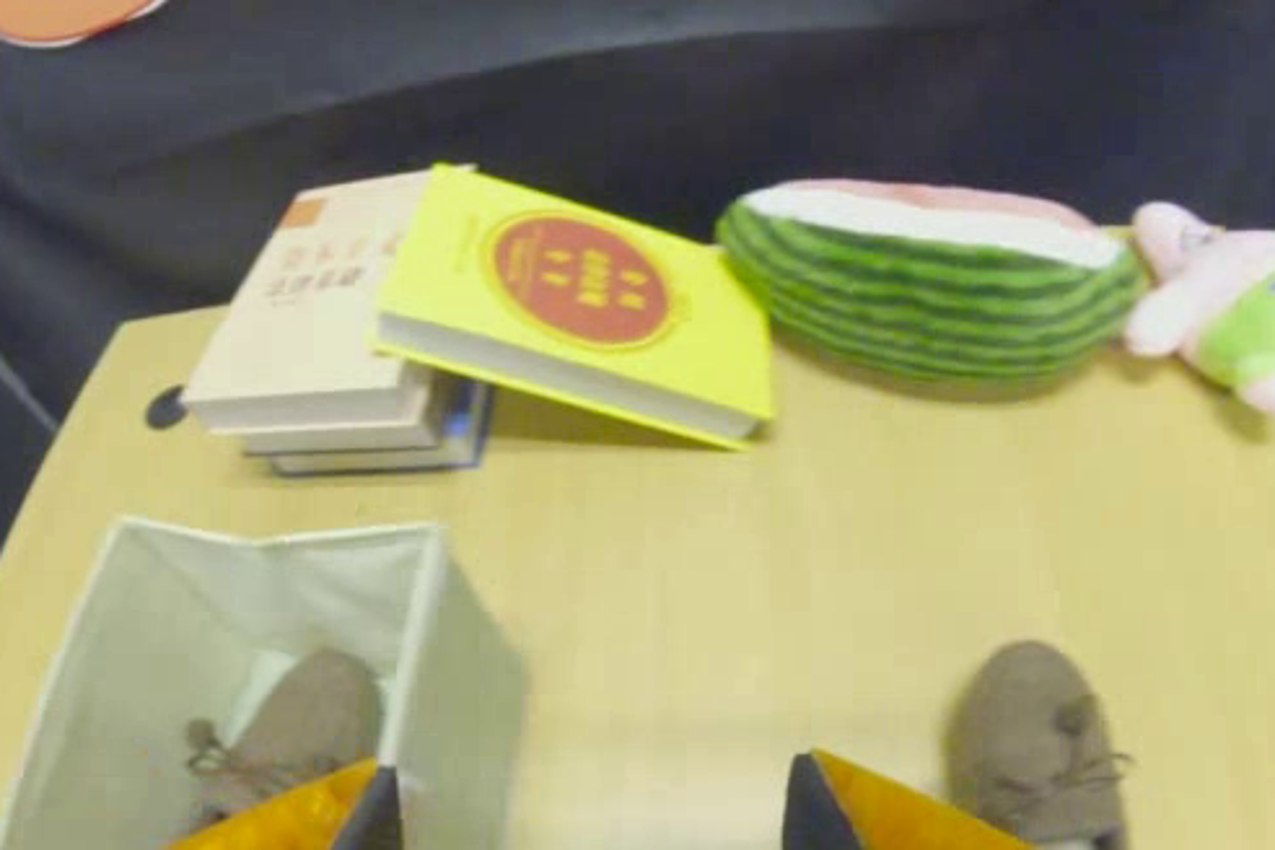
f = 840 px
Query: Give the pixel coordinates of a yellow book.
Result: (584, 301)
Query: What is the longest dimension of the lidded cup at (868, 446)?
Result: I don't see any lidded cup in this image.
Query: Find the storage box and give the pixel.
Result: (149, 659)
Query: Point to the watermelon toy, then give the depth in m.
Result: (931, 278), 0.478 metres
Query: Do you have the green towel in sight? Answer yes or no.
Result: No.
